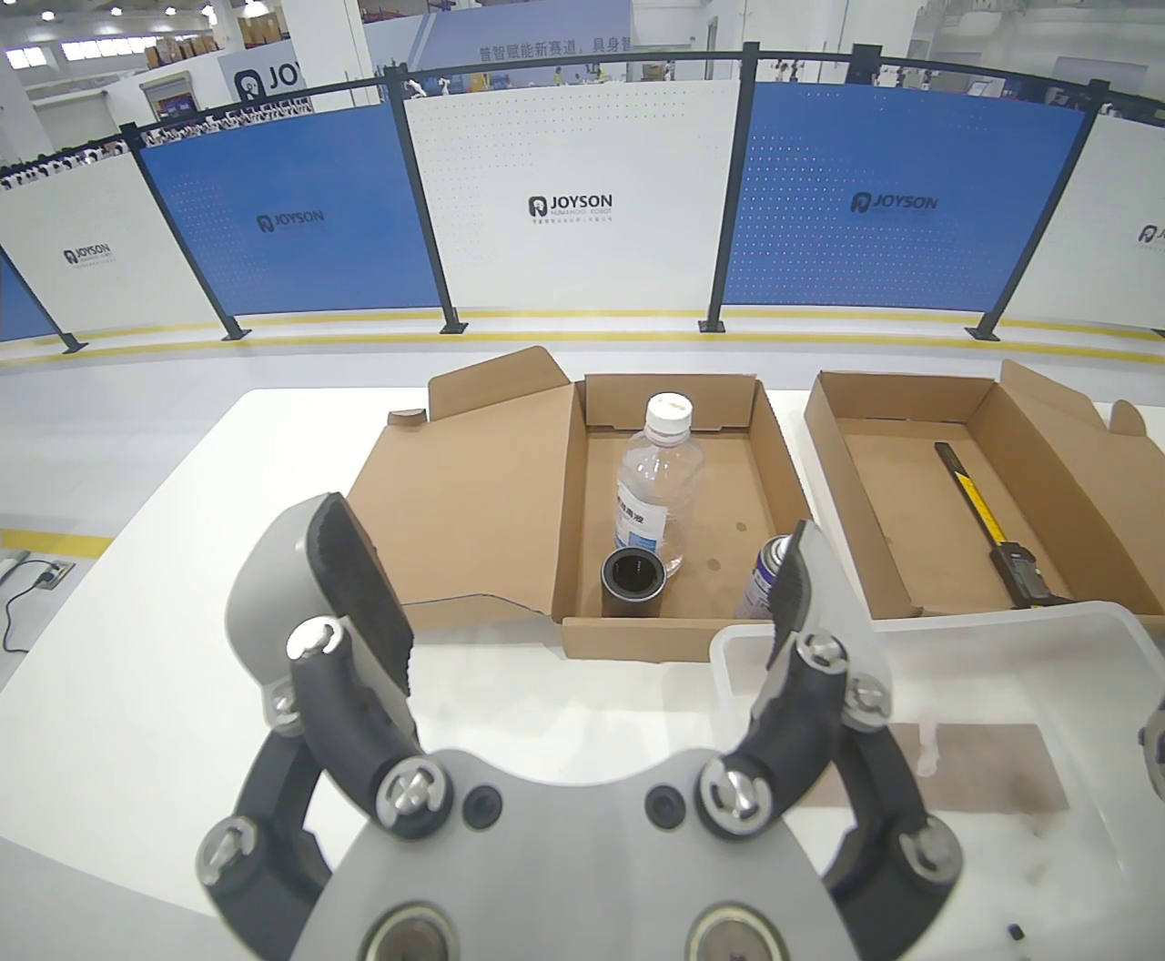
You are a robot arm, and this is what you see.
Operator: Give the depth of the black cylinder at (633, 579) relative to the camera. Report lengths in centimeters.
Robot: 35.1 cm from the camera.
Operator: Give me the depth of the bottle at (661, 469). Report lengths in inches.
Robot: 12.2 in from the camera.
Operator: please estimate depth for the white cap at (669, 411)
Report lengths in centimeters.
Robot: Maybe 28.7 cm.
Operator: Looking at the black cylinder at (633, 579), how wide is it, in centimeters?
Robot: Just about 4.8 cm.
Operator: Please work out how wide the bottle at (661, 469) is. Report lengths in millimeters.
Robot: It measures about 58 mm.
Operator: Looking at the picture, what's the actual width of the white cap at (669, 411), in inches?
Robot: Looks like 1.2 in.
